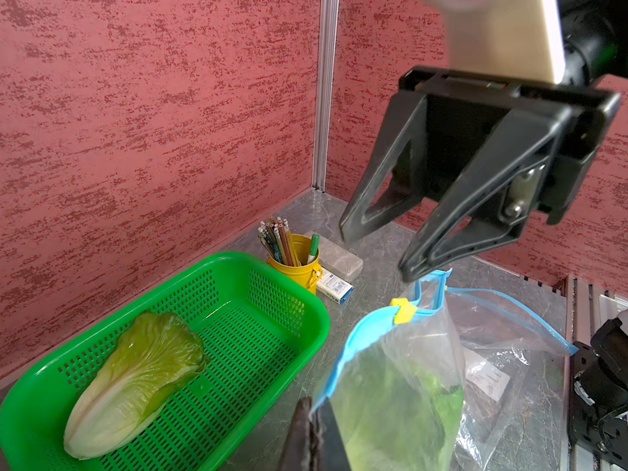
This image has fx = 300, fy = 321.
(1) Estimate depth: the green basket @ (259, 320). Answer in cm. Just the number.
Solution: 56.5
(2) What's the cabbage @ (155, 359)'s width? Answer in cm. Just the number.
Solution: 9.3
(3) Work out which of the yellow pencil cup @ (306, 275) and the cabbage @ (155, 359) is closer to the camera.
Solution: cabbage
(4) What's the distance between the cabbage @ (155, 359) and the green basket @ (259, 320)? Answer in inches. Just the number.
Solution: 7.8
